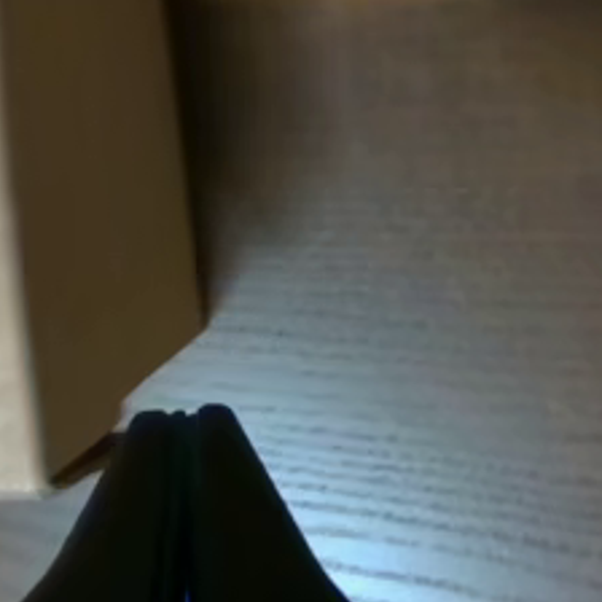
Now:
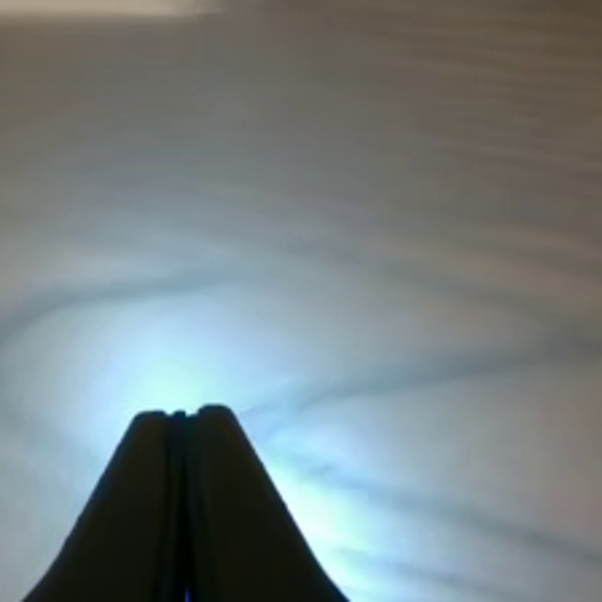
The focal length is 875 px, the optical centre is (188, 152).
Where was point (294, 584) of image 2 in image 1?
on the gripper
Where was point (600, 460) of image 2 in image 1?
out of view
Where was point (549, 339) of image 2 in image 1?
out of view
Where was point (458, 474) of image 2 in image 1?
out of view
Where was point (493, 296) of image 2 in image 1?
out of view
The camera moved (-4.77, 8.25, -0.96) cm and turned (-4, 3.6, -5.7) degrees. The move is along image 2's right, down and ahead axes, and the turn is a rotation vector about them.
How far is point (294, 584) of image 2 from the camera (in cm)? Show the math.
Match in image 1: it moves with the camera, so can't triangulate
Depth: about 6.2 cm
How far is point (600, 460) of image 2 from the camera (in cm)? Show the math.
Match in image 1: out of view, so can't triangulate
Depth: about 24.3 cm
